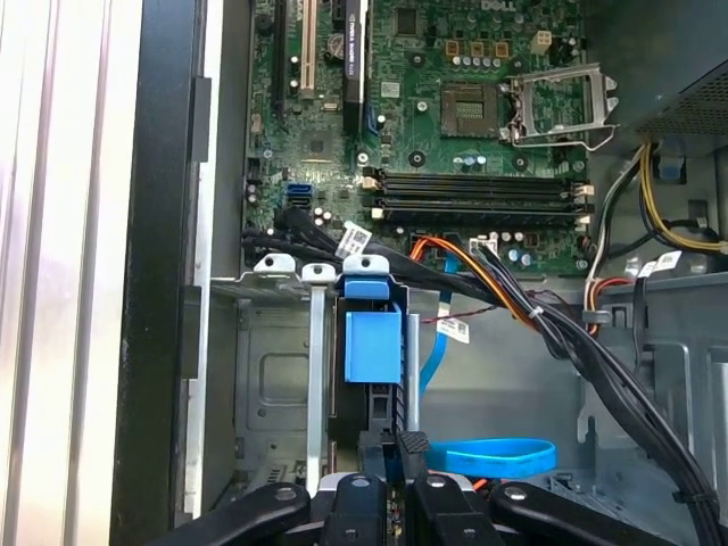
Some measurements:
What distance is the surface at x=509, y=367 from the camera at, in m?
0.330 metres

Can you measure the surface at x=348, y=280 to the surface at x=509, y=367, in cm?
20.6 centimetres

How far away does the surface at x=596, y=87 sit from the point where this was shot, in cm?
30.9 centimetres

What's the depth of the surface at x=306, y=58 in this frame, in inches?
12.3 inches

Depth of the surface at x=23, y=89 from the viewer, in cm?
33.2 centimetres

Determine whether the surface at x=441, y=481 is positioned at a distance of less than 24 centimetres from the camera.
yes

